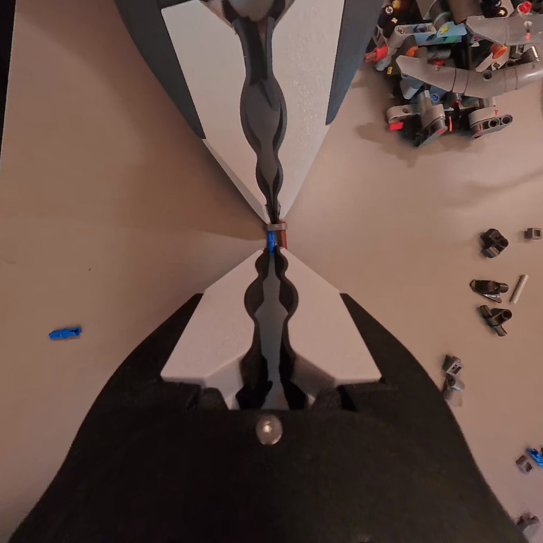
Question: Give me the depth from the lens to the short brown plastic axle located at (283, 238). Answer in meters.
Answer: 0.154 m

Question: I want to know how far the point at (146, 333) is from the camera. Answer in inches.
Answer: 5.7 in

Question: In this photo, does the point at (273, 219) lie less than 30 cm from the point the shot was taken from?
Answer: yep

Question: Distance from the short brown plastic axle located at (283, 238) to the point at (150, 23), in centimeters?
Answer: 11.0 cm

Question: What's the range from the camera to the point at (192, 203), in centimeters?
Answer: 15.5 cm

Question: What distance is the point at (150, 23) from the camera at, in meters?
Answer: 0.079 m

